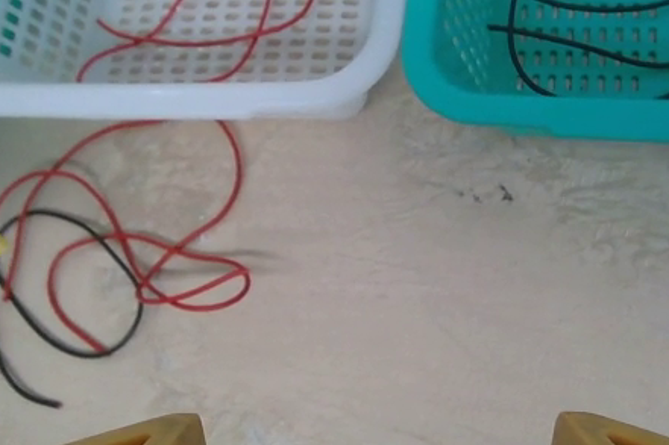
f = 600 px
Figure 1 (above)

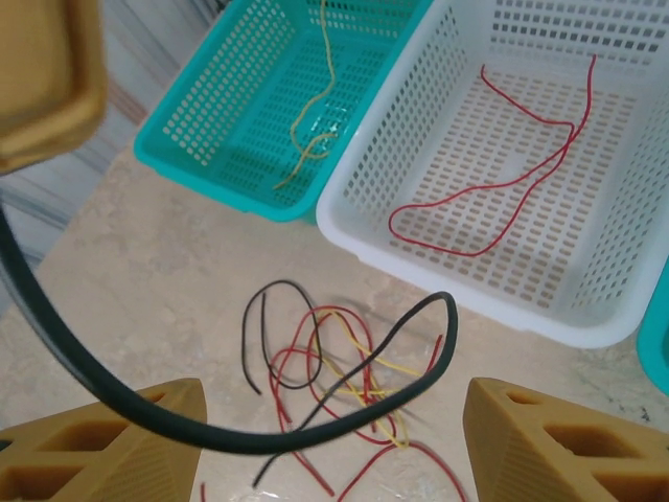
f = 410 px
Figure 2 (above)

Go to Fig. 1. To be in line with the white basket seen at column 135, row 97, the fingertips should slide 11 cm left.
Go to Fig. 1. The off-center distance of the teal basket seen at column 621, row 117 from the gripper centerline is 9 cm right.
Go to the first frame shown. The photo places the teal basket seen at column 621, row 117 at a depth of 23 cm.
